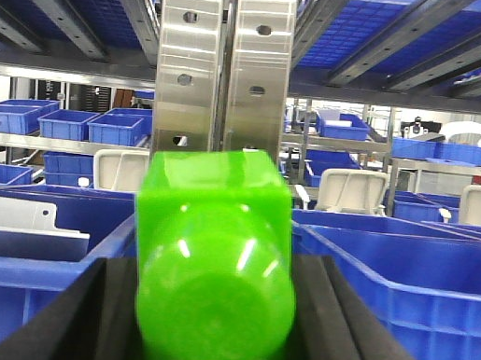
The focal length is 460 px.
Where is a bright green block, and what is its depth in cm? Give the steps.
Position in the image: (217, 297)
Opposite edges: (139, 276), (288, 275)
Size in pixels = sqrt((288 - 139)**2 + (276 - 275)**2) = 149 px
True size ~ 2.9 cm
Depth = focal length * true size / size in pixels = 460 * 2.9 / 149 = 9.0 cm
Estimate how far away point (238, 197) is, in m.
0.092
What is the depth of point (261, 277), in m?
0.084
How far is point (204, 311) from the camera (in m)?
0.083
